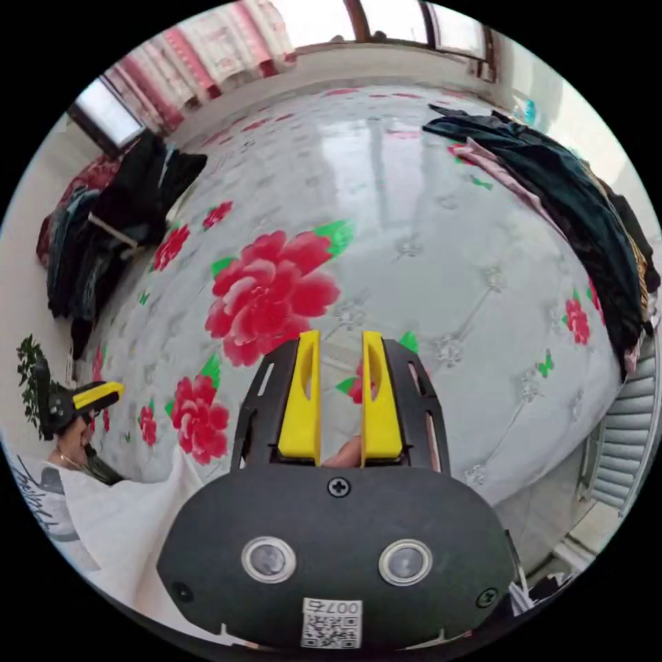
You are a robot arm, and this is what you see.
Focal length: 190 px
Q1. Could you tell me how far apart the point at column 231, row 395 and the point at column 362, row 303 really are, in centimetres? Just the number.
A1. 17.5

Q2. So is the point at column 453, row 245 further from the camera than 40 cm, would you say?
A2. nope

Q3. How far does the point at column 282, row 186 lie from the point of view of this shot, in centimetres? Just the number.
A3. 26.8

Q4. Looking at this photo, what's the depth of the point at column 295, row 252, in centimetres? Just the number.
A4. 22.1

